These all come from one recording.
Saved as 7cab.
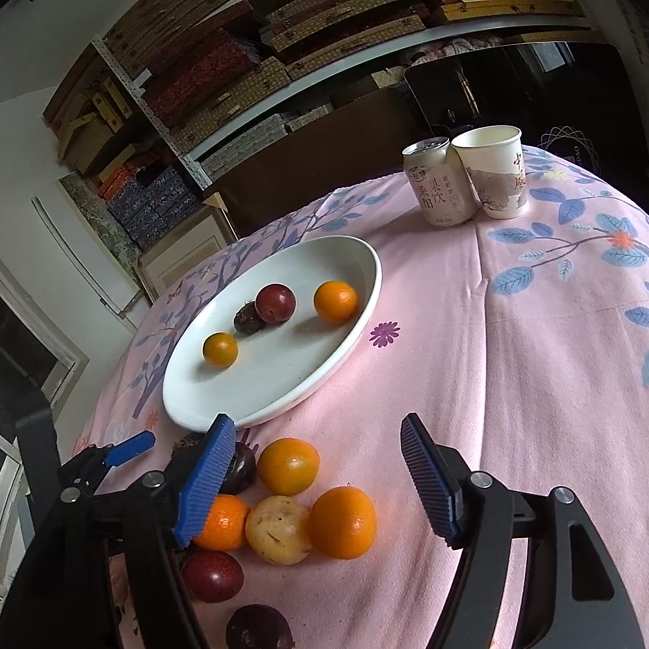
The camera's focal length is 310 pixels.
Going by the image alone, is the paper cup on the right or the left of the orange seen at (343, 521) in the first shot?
right

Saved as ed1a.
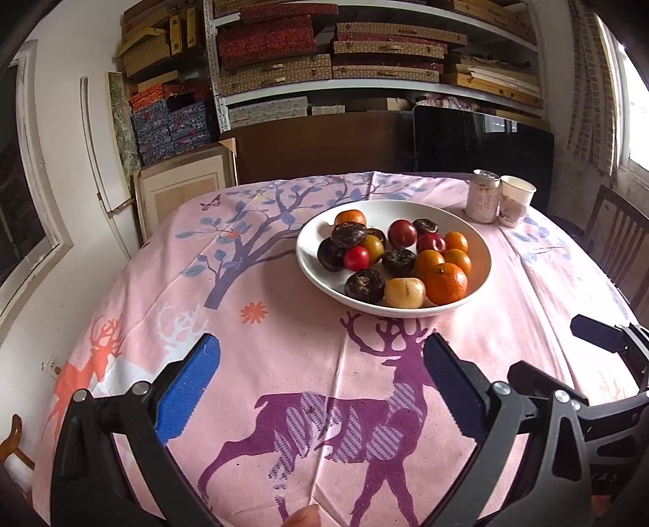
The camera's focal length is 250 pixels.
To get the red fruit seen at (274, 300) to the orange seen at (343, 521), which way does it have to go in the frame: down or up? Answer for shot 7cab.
down

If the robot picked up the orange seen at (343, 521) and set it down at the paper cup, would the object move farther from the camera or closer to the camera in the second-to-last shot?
farther

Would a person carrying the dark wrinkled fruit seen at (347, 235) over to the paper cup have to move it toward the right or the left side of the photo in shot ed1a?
right

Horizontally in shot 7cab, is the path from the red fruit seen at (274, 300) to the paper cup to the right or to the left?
right

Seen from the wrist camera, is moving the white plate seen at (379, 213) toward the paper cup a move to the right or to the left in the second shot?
right

